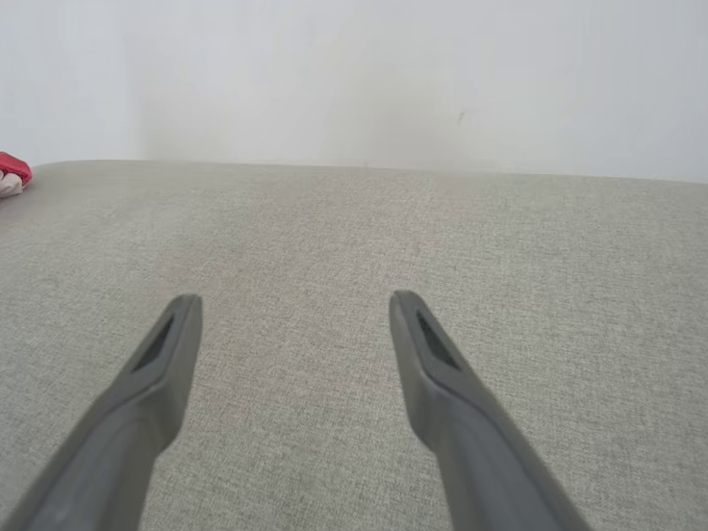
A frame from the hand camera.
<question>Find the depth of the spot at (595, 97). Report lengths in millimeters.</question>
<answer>approx. 542 millimeters</answer>
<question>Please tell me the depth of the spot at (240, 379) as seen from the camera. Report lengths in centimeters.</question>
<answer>approx. 22.5 centimeters</answer>
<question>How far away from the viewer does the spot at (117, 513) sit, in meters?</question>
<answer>approx. 0.063 meters</answer>
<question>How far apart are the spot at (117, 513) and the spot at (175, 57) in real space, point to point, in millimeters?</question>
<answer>approx. 709 millimeters</answer>
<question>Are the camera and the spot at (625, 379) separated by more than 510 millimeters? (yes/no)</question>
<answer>no</answer>
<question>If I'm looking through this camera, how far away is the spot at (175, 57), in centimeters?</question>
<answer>approx. 65.5 centimeters</answer>
